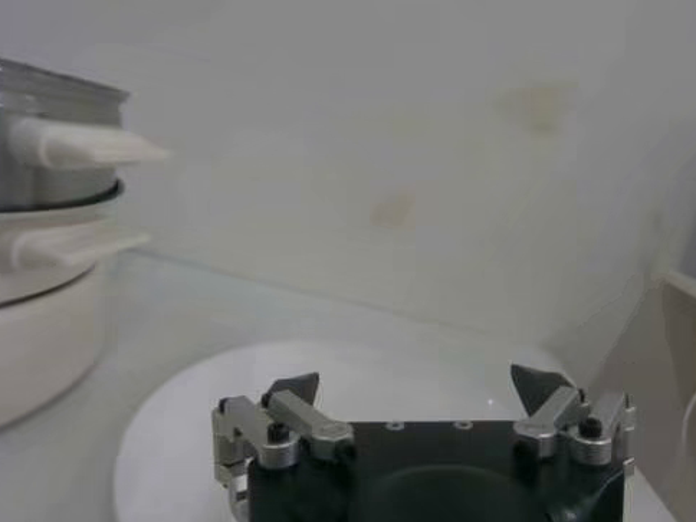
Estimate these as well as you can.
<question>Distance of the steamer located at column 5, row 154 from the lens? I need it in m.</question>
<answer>0.270 meters</answer>
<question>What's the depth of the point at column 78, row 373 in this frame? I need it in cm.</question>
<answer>37.1 centimeters</answer>
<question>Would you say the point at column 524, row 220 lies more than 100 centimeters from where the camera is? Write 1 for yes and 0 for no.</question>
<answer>0</answer>
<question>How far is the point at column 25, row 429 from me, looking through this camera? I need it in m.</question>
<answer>0.330 meters</answer>
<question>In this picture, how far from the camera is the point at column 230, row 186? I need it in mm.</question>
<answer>652 millimeters</answer>
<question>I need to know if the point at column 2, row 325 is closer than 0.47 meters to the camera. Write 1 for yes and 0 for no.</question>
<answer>1</answer>
